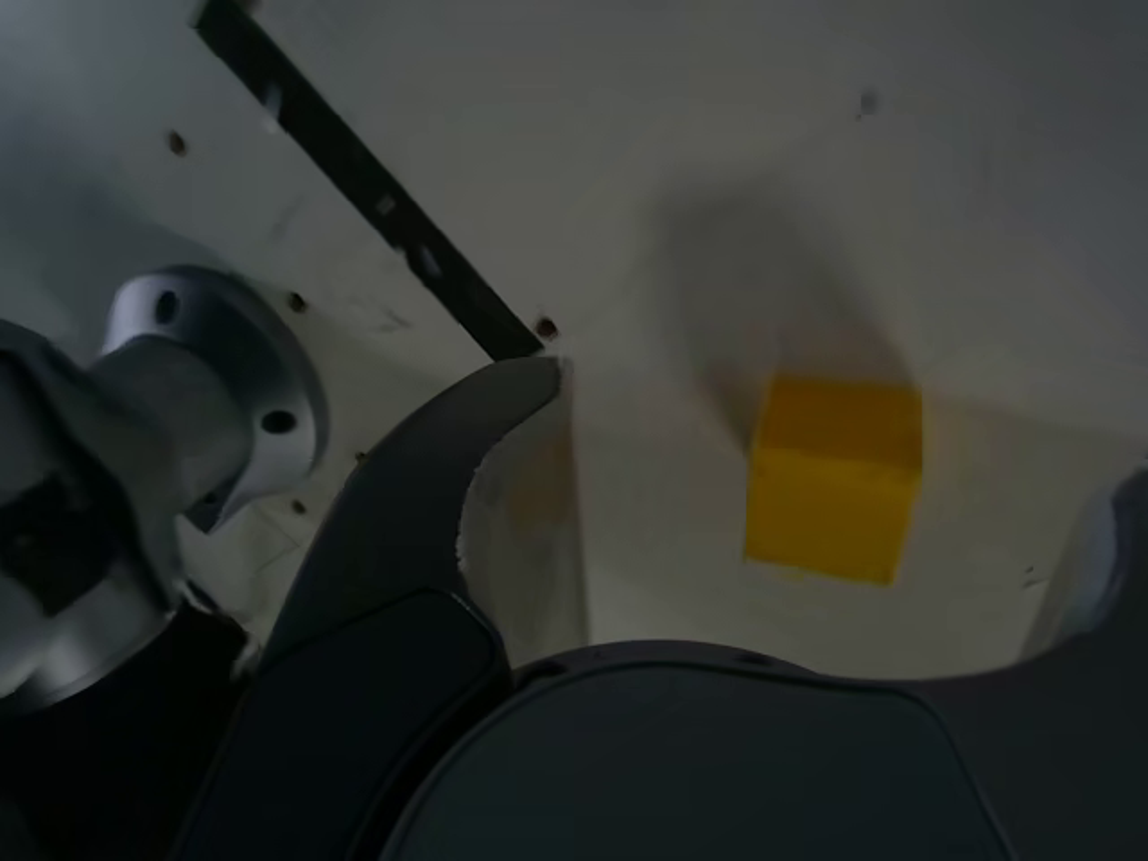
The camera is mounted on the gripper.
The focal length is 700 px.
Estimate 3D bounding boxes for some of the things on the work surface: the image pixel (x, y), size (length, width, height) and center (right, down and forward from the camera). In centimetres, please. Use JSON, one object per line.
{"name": "yellow cube", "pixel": [836, 467], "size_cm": [3.9, 3.6, 4.4], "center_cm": [7.1, 1.0, 19.3]}

